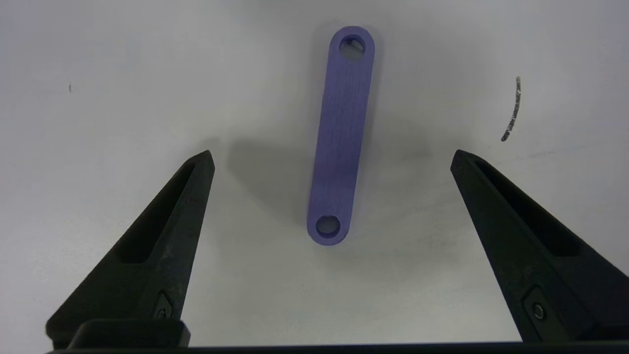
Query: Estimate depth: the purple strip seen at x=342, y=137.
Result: 0.128 meters
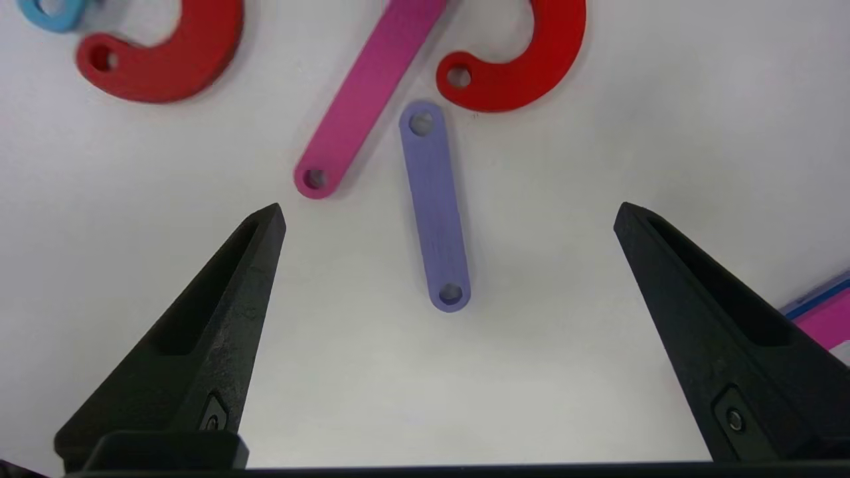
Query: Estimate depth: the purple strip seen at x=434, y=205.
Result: 0.176 meters
